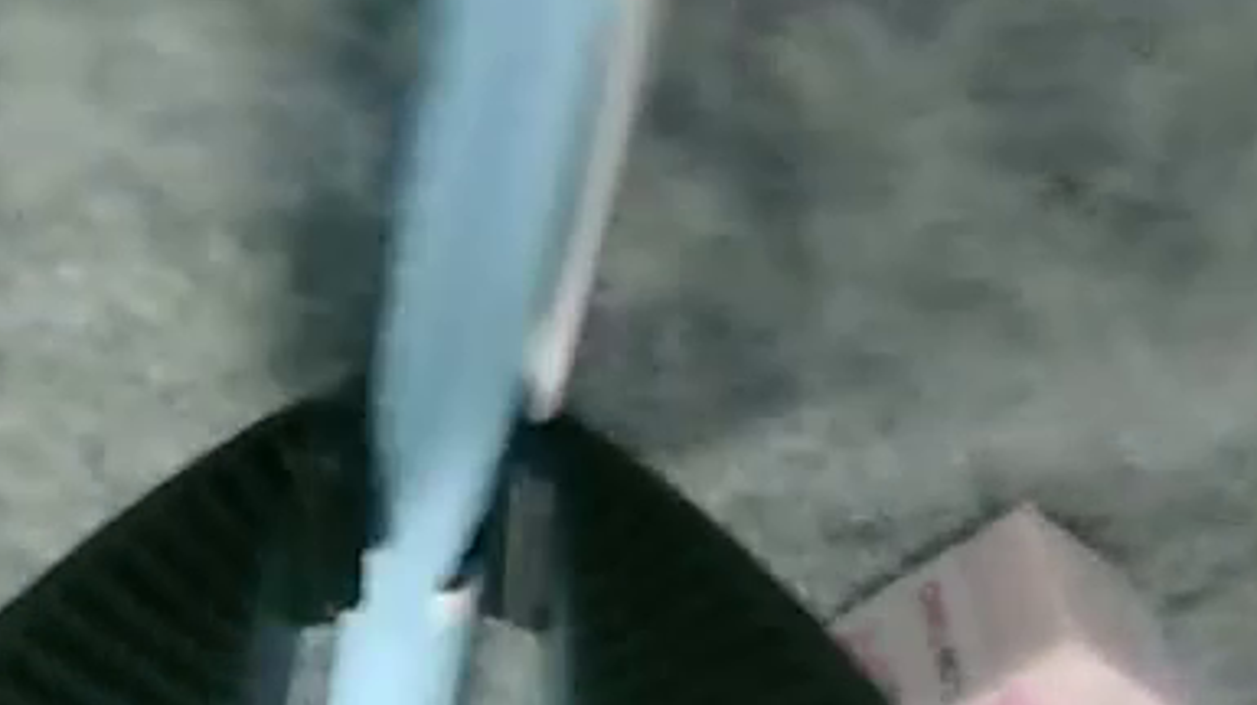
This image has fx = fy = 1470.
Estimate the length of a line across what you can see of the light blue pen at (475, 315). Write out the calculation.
Real size ≈ 1.5 cm
Edges: (382, 300), (578, 332)
Apparent size = sqrt((578 - 382)^2 + (332 - 300)^2) = 199 px
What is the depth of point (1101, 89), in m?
0.10
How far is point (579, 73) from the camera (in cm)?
9.9
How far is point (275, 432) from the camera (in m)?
0.12
